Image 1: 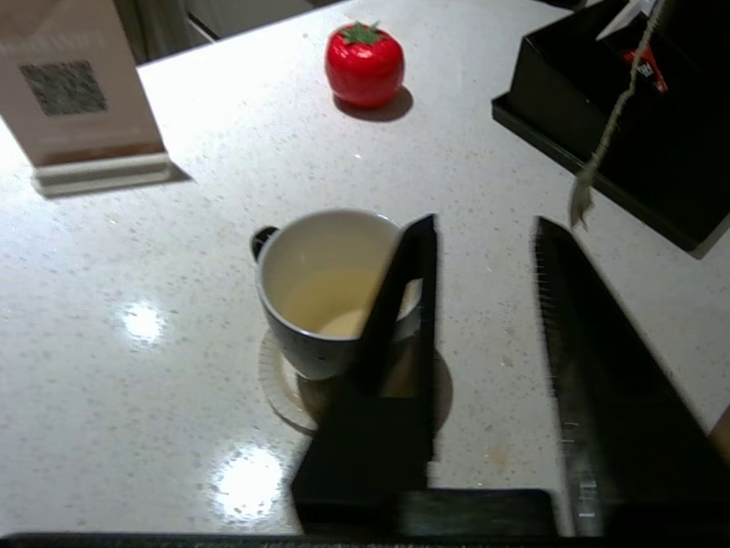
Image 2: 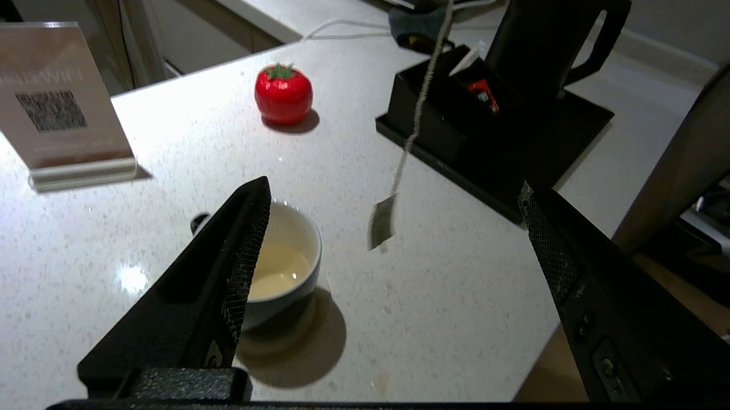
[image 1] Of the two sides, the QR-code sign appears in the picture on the left.
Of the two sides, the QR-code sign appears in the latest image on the left.
